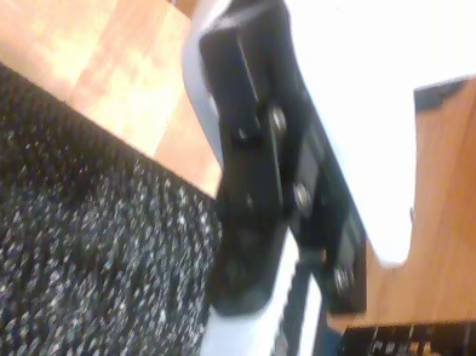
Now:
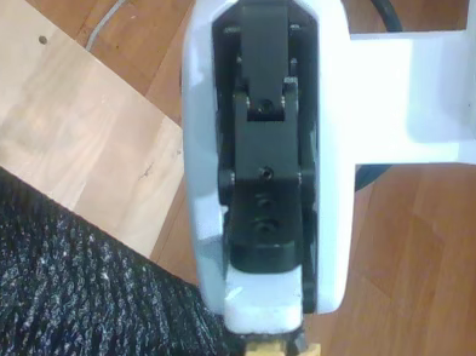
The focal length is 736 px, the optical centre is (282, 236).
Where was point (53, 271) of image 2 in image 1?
[131, 215]
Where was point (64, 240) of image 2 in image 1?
[141, 184]
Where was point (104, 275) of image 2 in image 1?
[181, 219]
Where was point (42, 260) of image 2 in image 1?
[121, 204]
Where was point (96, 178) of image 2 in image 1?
[174, 126]
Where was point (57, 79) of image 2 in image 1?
[134, 27]
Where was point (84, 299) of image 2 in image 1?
[161, 243]
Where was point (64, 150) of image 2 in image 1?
[143, 99]
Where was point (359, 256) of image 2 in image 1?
[447, 210]
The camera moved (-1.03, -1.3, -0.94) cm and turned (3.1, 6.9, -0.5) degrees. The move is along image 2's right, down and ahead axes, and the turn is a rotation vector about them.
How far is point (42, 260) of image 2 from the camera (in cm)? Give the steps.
Same point in image 1: (121, 204)
Lens distortion: small
With the camera's turn undone = (121, 204) rotated by (-3.1, -6.9, 0.5) degrees = (25, 242)
Parallax in y = 242 - 260 = -18 px
Pixels from centre = 242 - 236 = 6 px
Depth = (focal length · move down - pixels from centre · move ahead) / parallax = (736 · (-1.3) - 6 · (-0.94)) / (-18) = (-956.8 - (-5.64)) / (-18) = -951.16 / (-18) = 52.8 cm
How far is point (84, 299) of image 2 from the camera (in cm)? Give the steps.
Same point in image 1: (161, 243)
Lens distortion: small
With the camera's turn undone = (161, 243) rotated by (-3.1, -6.9, 0.5) degrees = (67, 282)
Parallax in x = 67 - 84 = -17 px
Pixels from centre = 67 - 282 = -215 px
Depth = (focal length · move right - pixels from centre · move ahead) / parallax = (736 · (-1.03) - (-215) · (-0.94)) / (-17) = (-758.08 - 202.1) / (-17) = -960.18 / (-17) = 56.5 cm
